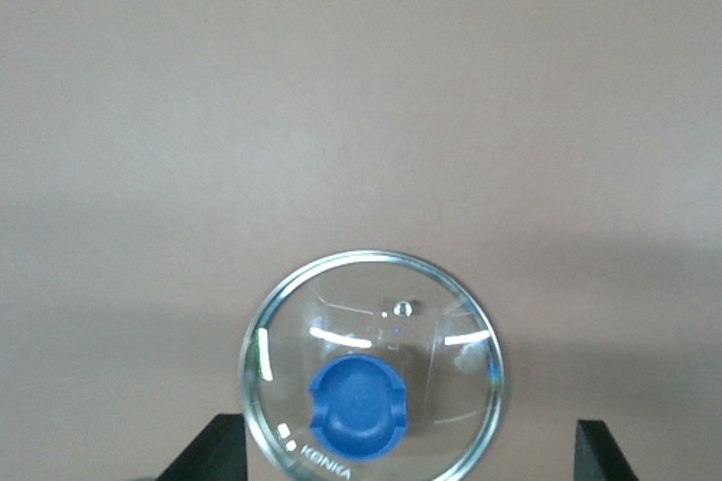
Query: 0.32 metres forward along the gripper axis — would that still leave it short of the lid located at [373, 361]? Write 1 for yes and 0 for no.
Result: 0
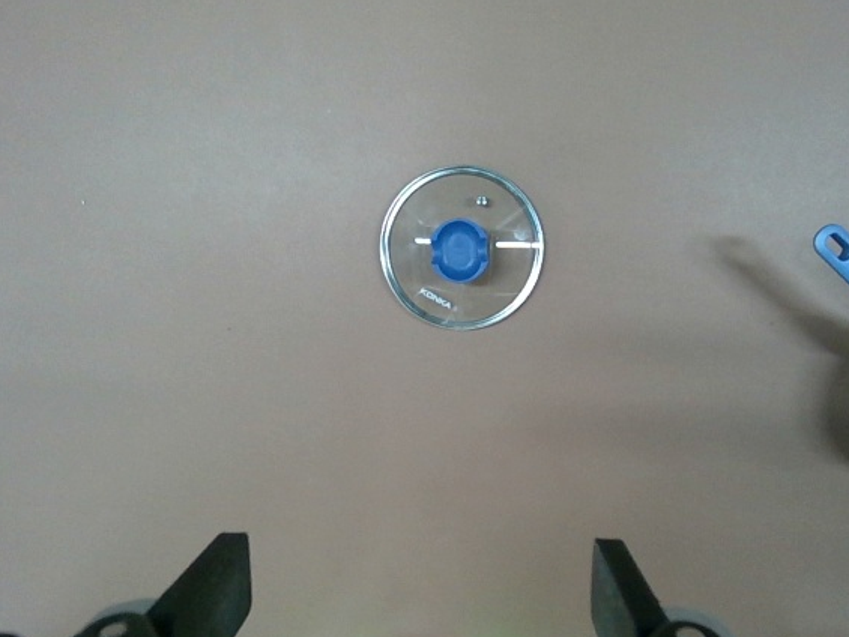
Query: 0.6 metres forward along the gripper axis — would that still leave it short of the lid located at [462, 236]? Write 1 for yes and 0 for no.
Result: 0
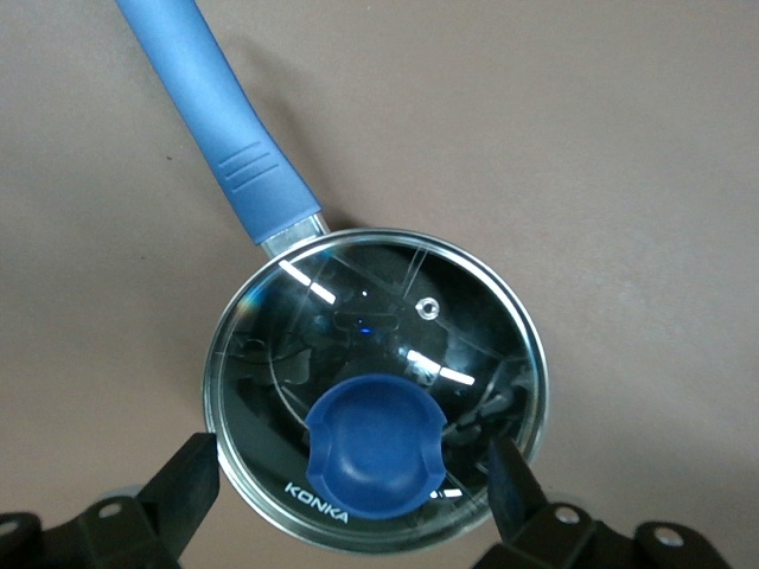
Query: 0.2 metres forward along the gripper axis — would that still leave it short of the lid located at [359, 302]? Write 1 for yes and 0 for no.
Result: 0
